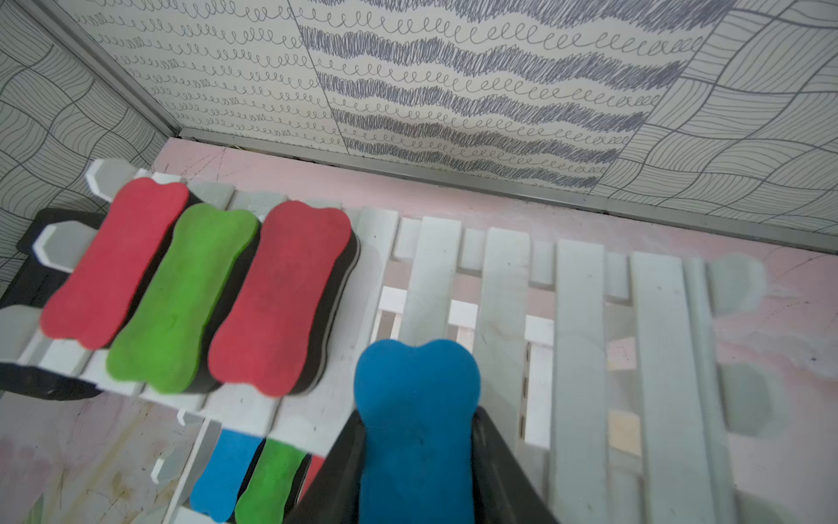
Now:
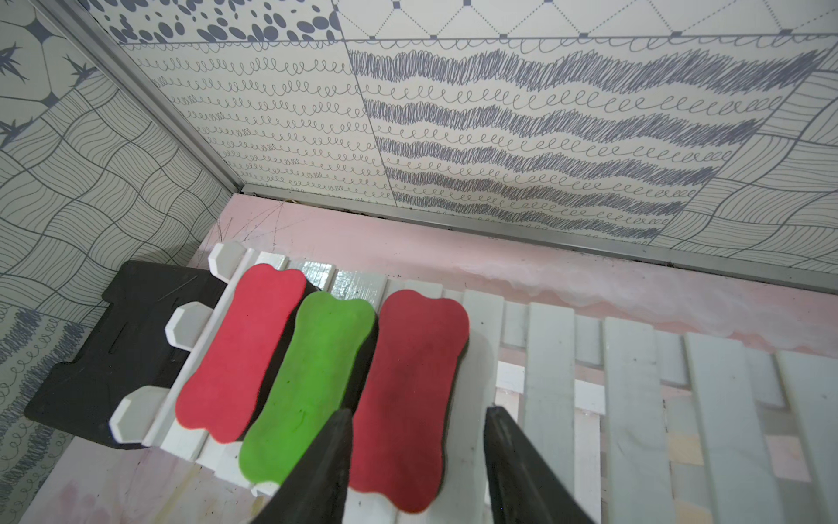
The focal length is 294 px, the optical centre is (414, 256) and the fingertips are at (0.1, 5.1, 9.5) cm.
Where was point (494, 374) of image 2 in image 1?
[379, 283]
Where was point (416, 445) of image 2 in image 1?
[285, 338]
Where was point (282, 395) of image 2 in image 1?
[153, 301]
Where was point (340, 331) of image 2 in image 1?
[219, 239]
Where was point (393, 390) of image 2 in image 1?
[269, 292]
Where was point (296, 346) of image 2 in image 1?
[172, 256]
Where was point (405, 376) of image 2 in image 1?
[281, 279]
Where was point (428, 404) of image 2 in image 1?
[302, 302]
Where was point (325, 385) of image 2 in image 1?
[199, 290]
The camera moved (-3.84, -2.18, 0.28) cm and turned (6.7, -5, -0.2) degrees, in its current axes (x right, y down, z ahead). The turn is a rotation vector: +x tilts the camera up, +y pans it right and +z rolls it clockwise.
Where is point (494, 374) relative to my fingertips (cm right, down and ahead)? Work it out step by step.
In image 1: (379, 283)
Lens distortion: small
With the camera's turn undone = (379, 283) rotated by (-6.7, 5, 0.2) degrees = (404, 318)
Shift in x = 404 - 494 = -90 px
Pixels from centre = 404 - 414 = -10 px
Depth = (focal length * move right - pixels from centre * move ahead) / shift = (294 * (-3.84) - (-10) * 0.28) / (-90) = (-1128.96 - (-2.8)) / (-90) = -1126.16 / (-90) = 12.5 cm
Right of the camera ~ 3.4 cm
Down from the camera ~ 4.7 cm
From the fingertips = (right, down, depth) - fingertips = (3.4, 4.7, 12.5) - (0.1, 5.1, 9.5) = (3.3, -0.4, 3.0) cm
Between the fingers? no
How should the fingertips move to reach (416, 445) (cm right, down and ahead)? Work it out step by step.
In image 1: (285, 338)
Lens distortion: small
With the camera's turn undone = (285, 338) rotated by (-6.7, 5, 0.2) degrees = (310, 373)
Shift in x = 310 - 416 = -106 px
Pixels from centre = 310 - 414 = -104 px
Depth = (focal length * move right - pixels from centre * move ahead) / shift = (294 * (-3.84) - (-104) * 0.28) / (-106) = (-1128.96 - (-29.12)) / (-106) = -1099.84 / (-106) = 10.4 cm
Right of the camera ~ 0.1 cm
Down from the camera ~ 6.3 cm
From the fingertips = (right, down, depth) - fingertips = (0.1, 6.3, 10.4) - (0.1, 5.1, 9.5) = (0.0, 1.2, 0.9) cm
Between the fingers? maybe
